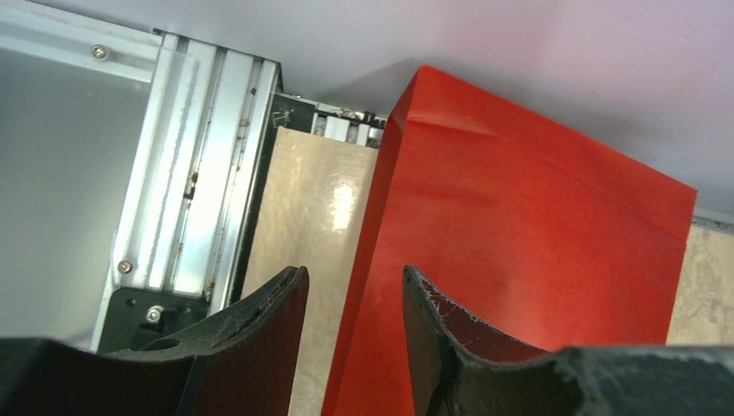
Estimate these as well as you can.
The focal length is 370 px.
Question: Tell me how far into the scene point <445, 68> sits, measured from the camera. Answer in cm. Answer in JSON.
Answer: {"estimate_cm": 26.2}

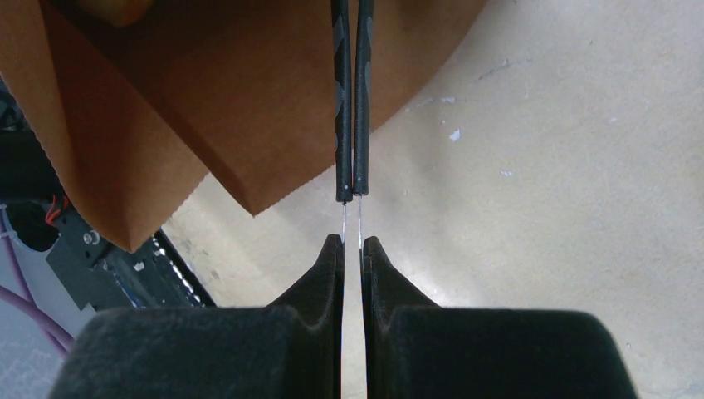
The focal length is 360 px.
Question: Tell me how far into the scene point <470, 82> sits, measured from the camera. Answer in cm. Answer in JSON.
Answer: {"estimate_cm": 20.9}

